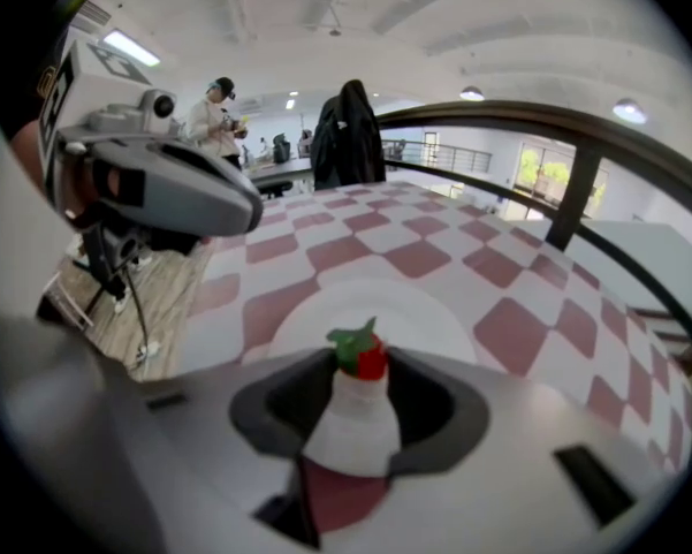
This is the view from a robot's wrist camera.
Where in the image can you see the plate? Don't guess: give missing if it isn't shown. [426, 319]
